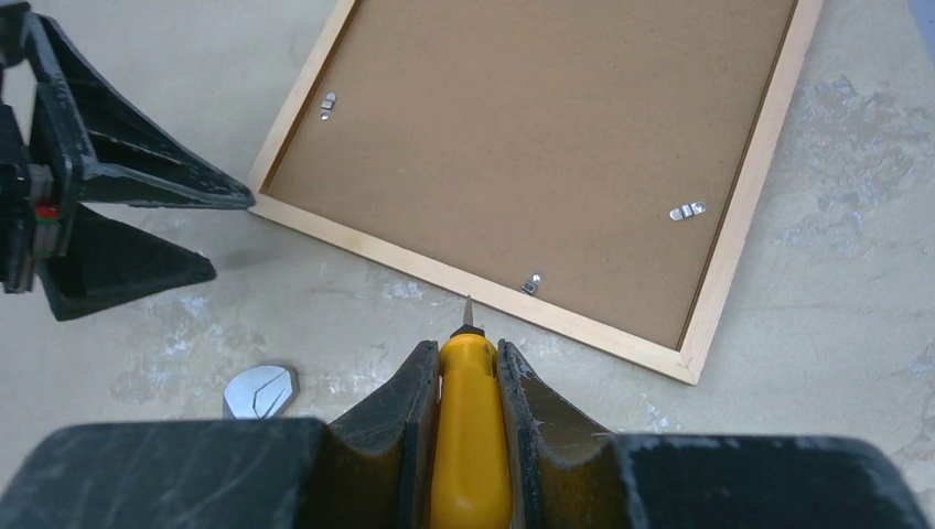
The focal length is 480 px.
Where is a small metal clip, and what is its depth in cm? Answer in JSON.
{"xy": [696, 208], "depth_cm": 30.5}
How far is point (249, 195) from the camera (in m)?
0.263
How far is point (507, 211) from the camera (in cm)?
32.4
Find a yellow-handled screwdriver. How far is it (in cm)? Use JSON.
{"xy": [472, 490], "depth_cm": 8.7}
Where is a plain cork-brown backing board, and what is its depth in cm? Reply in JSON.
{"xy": [544, 118], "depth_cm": 33.5}
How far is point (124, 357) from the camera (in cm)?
35.8
